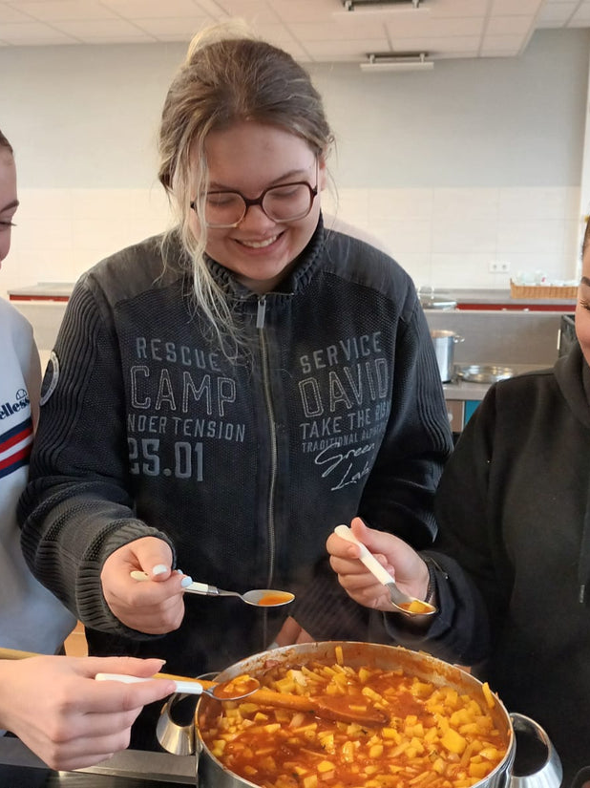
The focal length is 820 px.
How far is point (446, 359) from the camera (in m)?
3.705
